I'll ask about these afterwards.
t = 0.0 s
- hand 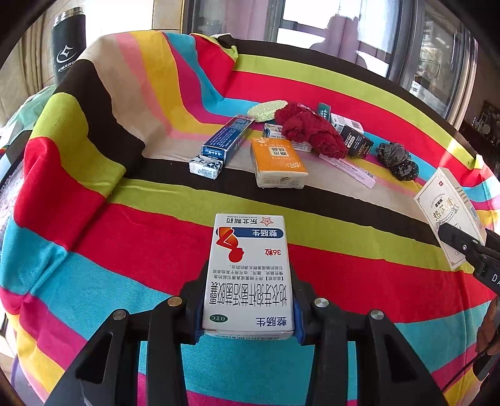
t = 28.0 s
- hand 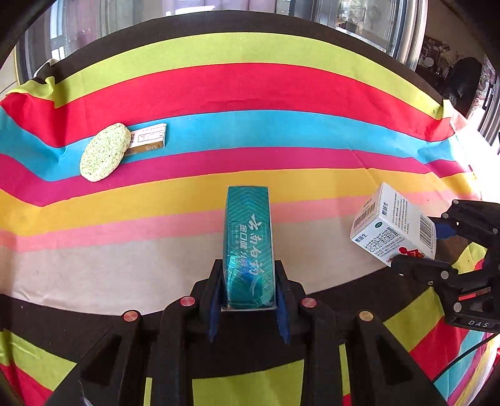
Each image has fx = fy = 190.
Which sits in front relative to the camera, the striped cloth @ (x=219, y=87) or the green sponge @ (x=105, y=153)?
the green sponge
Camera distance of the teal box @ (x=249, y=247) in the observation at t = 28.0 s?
about 0.098 metres
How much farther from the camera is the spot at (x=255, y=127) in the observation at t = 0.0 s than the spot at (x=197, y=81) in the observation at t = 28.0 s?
0.106 metres
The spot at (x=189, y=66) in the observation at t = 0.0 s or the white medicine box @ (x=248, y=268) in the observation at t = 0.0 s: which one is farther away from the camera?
the spot at (x=189, y=66) in the observation at t = 0.0 s
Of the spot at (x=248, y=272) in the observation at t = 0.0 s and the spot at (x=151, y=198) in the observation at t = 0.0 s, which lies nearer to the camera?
the spot at (x=248, y=272) in the observation at t = 0.0 s
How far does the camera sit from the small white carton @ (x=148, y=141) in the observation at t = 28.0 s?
about 0.196 metres
